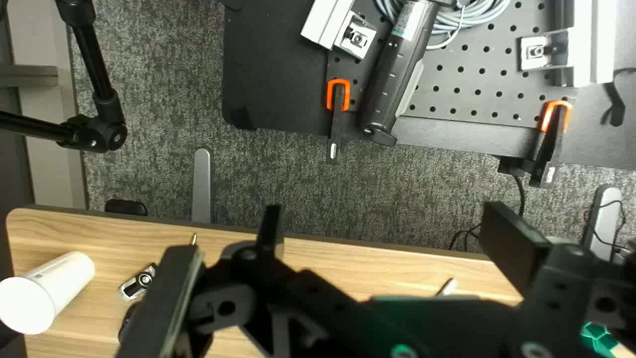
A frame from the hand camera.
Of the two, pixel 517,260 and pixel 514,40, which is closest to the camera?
pixel 517,260
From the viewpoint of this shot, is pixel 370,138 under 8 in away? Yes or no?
no
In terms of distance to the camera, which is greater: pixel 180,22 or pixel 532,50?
pixel 180,22
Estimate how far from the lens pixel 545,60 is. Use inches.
around 17.5 in
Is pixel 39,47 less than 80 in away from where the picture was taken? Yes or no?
yes
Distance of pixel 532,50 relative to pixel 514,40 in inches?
around 1.0 in
